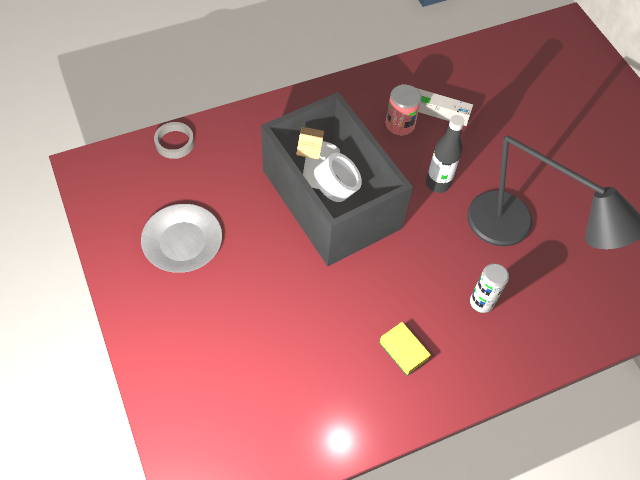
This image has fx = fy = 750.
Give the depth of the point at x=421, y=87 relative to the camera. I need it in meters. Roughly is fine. About 1.9 meters
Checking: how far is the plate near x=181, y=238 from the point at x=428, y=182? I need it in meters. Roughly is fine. About 0.6 meters
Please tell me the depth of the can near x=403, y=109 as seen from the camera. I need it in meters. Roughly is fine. About 1.8 meters
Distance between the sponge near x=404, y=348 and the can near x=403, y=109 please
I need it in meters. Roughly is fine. About 0.6 meters
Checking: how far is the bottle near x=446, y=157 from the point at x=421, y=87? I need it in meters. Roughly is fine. About 0.4 meters
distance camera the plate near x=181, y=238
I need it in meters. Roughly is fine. About 1.7 meters
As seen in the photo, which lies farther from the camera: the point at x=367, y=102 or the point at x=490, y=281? The point at x=367, y=102
